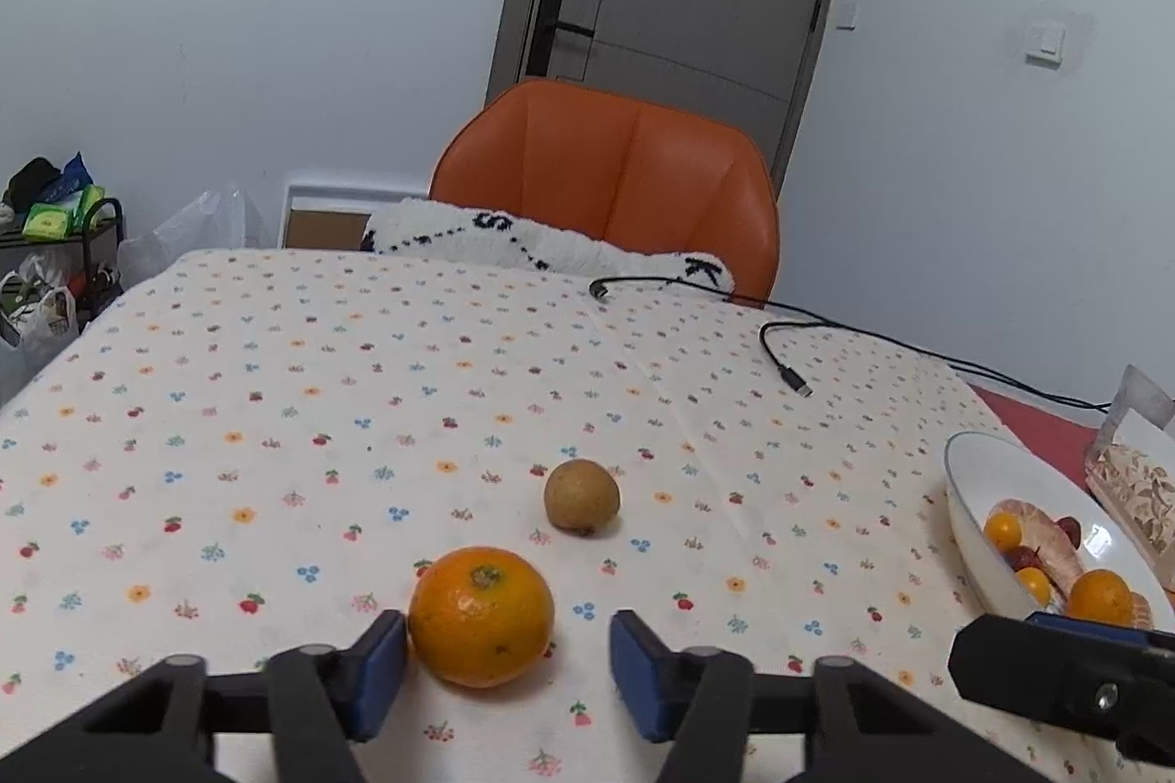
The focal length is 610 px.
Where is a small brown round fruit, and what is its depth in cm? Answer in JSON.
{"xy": [580, 495], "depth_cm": 21.4}
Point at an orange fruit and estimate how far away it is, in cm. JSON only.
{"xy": [479, 610], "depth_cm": 14.9}
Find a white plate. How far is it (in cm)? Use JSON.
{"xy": [990, 469], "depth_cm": 28.8}
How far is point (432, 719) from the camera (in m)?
0.154
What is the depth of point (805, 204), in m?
1.440
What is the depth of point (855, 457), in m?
0.313
